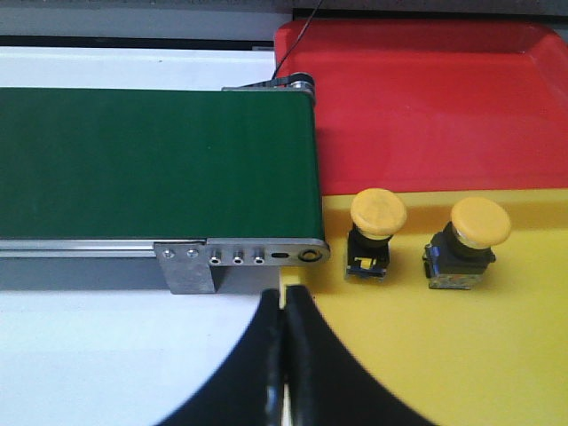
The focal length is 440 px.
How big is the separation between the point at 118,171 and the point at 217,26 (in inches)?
10.70

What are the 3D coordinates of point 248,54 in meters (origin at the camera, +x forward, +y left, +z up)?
(0.524, 0.040, 0.177)

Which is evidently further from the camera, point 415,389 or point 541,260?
point 541,260

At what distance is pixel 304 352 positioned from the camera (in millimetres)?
81

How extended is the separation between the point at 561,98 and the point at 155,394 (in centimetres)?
48.4

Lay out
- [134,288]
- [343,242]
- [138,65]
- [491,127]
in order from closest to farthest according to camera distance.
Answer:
1. [134,288]
2. [343,242]
3. [491,127]
4. [138,65]

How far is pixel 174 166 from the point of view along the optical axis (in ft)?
1.04

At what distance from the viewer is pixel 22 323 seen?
316mm

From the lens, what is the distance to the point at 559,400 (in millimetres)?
287

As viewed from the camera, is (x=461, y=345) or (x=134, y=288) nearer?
(x=461, y=345)

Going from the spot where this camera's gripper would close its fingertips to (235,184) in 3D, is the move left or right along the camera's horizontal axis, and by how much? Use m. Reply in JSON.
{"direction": "left", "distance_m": 0.035}

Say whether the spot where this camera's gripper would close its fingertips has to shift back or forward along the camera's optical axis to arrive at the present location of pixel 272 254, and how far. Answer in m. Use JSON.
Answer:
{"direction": "forward", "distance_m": 0.170}

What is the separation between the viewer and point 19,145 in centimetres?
32.6

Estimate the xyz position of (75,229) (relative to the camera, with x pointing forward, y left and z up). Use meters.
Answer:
(0.282, 0.132, -0.017)

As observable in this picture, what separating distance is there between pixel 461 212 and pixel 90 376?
10.64 inches

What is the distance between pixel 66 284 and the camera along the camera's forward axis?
0.34 meters

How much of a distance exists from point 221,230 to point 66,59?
0.36 m

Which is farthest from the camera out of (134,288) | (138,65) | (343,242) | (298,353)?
(138,65)

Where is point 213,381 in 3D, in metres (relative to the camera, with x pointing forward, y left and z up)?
(0.073, 0.011, -0.030)

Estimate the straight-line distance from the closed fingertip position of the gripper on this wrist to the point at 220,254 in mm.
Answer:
174

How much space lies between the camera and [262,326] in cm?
9.1

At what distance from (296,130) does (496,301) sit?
199mm

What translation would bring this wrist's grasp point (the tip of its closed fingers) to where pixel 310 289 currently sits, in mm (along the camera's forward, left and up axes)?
(217, -19, -35)

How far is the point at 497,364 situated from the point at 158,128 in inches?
11.75

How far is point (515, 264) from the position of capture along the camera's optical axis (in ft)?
1.15

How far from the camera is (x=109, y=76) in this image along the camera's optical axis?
0.49 meters

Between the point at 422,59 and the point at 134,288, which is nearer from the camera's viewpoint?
the point at 134,288
